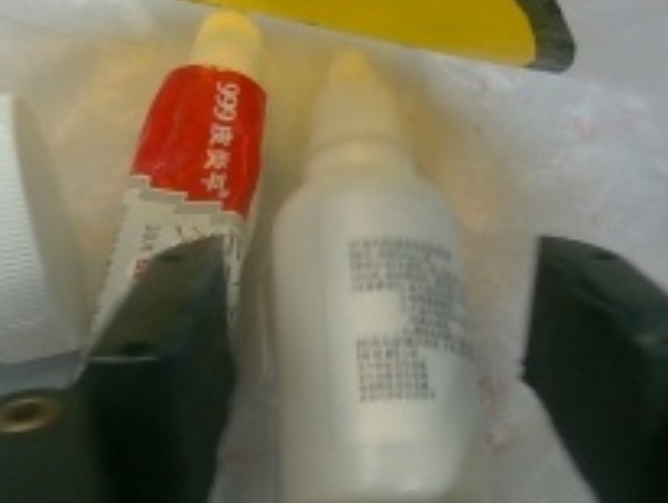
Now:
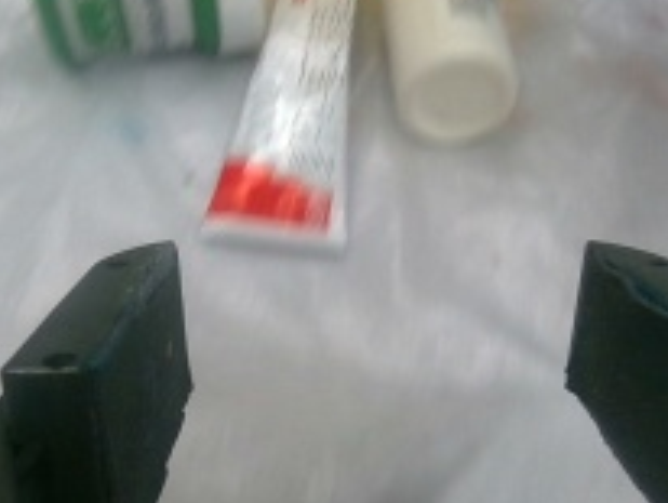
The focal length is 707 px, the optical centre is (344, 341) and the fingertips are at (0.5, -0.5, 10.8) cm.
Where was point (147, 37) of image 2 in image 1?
out of view
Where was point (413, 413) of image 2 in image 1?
out of view
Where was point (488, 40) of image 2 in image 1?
[431, 437]
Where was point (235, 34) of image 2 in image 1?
[11, 349]
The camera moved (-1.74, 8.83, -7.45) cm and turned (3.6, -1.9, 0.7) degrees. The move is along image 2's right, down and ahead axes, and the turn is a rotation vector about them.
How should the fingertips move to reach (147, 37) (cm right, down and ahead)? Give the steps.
Same point in image 1: out of view, so can't triangulate
Estimated depth ~ 17.9 cm
Right of the camera = (x - centre x) * depth / focal length = (147 - 344) * 17.9 / 707 = -5.0 cm
Down from the camera = (y - centre y) * depth / focal length = (37 - 341) * 17.9 / 707 = -7.7 cm
From the fingertips = (right, down, depth) - fingertips = (-5.0, -7.7, 17.9) - (0.5, -0.5, 10.8) = (-5.5, -7.2, 7.1) cm
Between the fingers? no
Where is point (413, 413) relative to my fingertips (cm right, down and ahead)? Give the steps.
Same point in image 1: out of view, so can't triangulate
Estimated depth ~ 15.0 cm
Right of the camera = (x - centre x) * depth / focal length = (413 - 344) * 15.0 / 707 = 1.5 cm
Down from the camera = (y - centre y) * depth / focal length = (413 - 341) * 15.0 / 707 = 1.5 cm
From the fingertips = (right, down, depth) - fingertips = (1.5, 1.5, 15.0) - (0.5, -0.5, 10.8) = (1.0, 2.0, 4.2) cm
Between the fingers? no
